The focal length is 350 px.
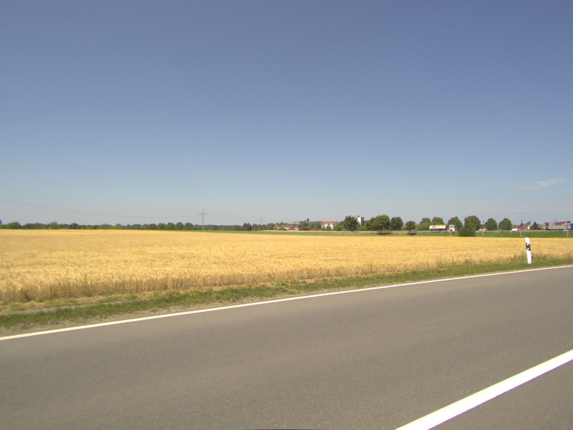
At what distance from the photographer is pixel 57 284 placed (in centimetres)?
1124

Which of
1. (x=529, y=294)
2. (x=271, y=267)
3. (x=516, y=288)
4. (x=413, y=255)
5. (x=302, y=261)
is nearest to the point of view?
(x=529, y=294)

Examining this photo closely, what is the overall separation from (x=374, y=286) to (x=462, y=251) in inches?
788

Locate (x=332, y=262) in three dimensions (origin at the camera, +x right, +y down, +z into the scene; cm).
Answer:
(227, 227, 1749)

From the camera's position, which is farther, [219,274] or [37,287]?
[219,274]

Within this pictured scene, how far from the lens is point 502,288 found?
24.9 feet

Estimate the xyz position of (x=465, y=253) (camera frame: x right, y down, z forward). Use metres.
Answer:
(11.92, 2.46, 23.54)

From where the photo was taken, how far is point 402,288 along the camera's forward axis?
748 centimetres

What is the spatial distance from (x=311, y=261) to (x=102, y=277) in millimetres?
9108

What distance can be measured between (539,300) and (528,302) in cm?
36

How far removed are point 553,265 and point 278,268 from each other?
10.2 m

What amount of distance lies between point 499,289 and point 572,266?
247 inches

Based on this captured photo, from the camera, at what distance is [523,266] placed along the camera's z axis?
11.3 metres

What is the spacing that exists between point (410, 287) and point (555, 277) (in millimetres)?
4476

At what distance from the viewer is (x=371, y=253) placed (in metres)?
21.5

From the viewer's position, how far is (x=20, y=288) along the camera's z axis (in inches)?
420

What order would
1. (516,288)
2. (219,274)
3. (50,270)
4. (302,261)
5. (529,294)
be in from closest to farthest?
(529,294)
(516,288)
(50,270)
(219,274)
(302,261)

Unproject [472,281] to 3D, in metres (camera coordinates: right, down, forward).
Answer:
(4.48, 1.54, 8.46)

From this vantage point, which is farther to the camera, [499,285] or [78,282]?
[78,282]

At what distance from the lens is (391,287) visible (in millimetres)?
7589

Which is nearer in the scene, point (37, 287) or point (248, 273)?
point (37, 287)

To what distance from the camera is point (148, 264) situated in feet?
45.3

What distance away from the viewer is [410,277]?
9.11 metres
